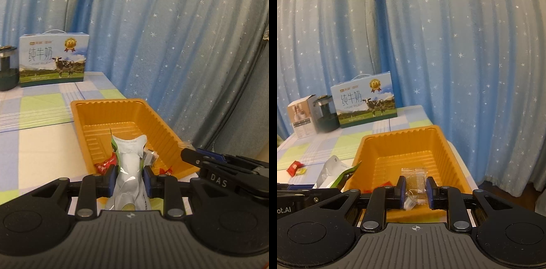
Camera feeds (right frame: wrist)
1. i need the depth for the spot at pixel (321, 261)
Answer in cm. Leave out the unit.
3.1
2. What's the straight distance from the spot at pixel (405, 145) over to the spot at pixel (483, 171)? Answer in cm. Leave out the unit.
92.2
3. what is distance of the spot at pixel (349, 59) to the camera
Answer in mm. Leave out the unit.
846
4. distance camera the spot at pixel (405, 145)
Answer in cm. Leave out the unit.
43.2
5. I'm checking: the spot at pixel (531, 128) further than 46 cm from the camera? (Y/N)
Y
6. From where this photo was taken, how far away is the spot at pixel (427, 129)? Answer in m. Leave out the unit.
0.423
